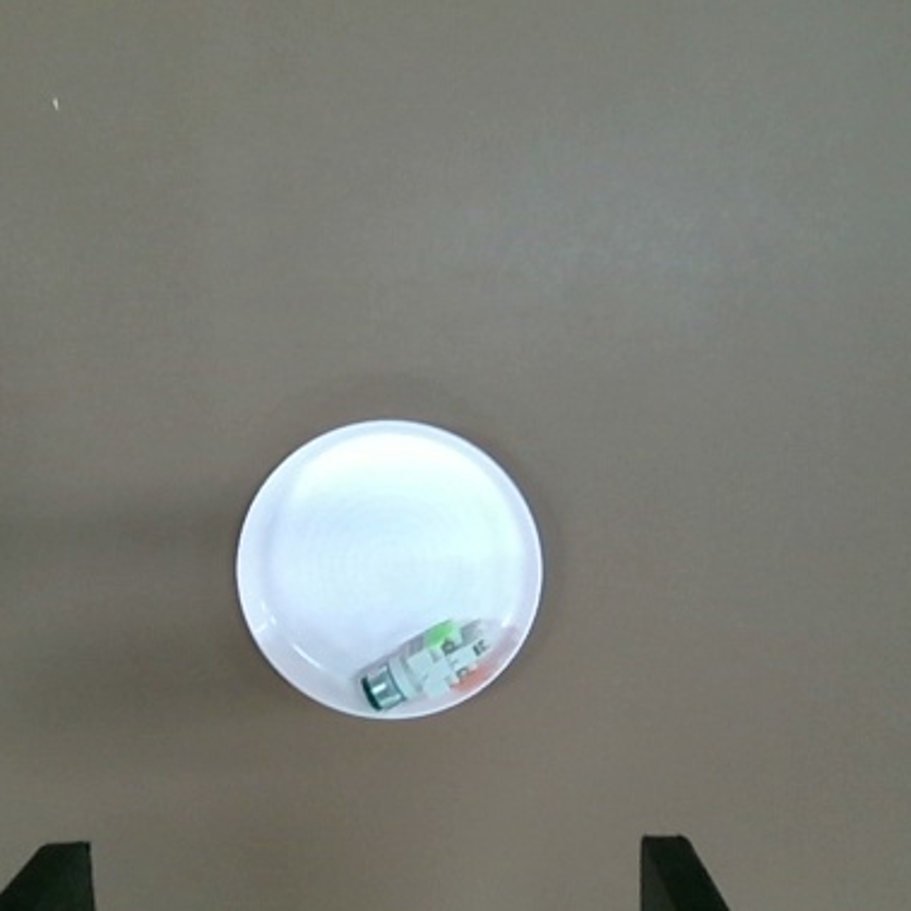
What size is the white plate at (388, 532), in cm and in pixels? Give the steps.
Actual span ≈ 18.5 cm
Edge pixels: (236, 569), (542, 569)
Span in the image = 542 - 236 = 306 px
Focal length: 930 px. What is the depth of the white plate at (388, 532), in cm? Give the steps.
Distance from the camera = focal length · actual span / span in the image = 930 · 18.5 / 306 = 56.2 cm
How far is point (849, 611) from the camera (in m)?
0.58
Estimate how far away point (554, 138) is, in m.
0.54
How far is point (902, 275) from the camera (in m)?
0.55
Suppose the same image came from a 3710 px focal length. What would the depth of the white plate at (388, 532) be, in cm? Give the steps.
Distance from the camera = focal length · actual span / span in the image = 3710 · 18.5 / 306 = 224.3 cm
